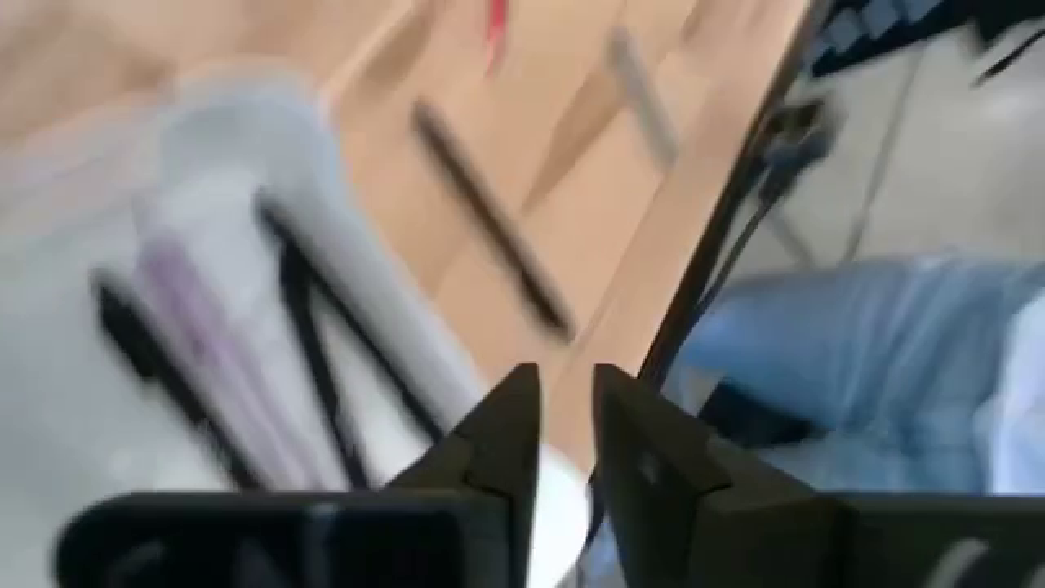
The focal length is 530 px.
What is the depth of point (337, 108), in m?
0.23
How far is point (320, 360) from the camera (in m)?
0.23
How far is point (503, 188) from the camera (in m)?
0.28
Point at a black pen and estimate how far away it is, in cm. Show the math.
Position in the image: (534, 286)
Endpoints: (415, 104), (569, 339)
Apparent size = √((569 − 415)² + (339 − 104)²) = 281 px
True size ≈ 14.8 cm
Depth = focal length × true size / apparent size = 530 × 14.8 / 281 = 27.9 cm
